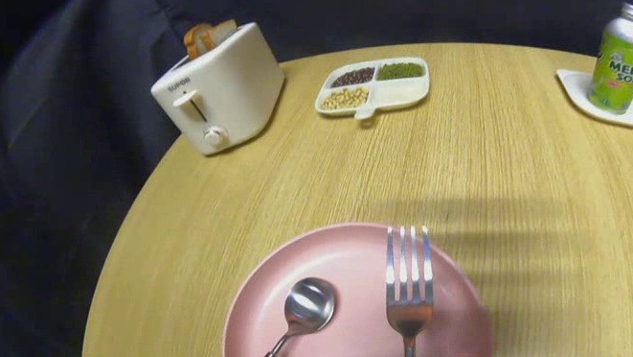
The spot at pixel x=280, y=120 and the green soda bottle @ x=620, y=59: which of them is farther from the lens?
the spot at pixel x=280, y=120

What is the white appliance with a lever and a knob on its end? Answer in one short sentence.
It is a toaster.

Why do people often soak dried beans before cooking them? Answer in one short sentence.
Soaking softens dried beans so that they cook faster.

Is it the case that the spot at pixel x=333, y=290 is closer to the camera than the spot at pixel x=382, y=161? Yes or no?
Yes

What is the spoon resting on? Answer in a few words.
A pink plate

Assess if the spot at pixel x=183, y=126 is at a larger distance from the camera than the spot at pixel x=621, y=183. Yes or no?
Yes

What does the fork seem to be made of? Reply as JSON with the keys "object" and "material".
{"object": "fork", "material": "metal"}

